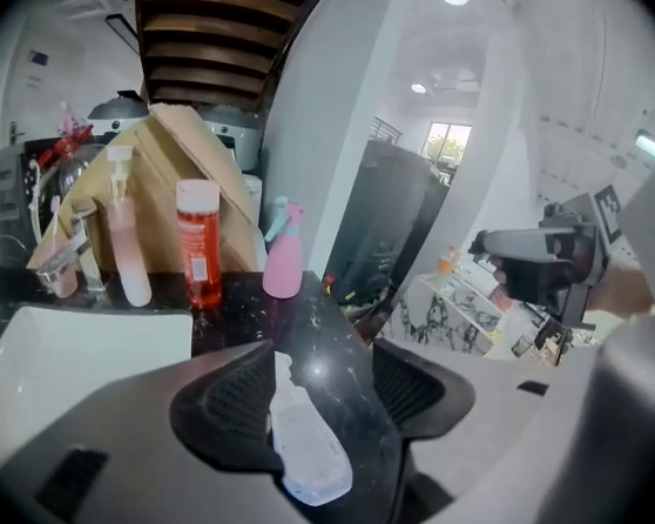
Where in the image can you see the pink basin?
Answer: I can't tell, because I don't see any pink basin.
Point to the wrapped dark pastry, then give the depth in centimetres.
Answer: I can't spot any wrapped dark pastry.
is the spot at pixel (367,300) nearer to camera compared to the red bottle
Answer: No.
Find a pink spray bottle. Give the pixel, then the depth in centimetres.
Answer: (284,253), 33.1 centimeters
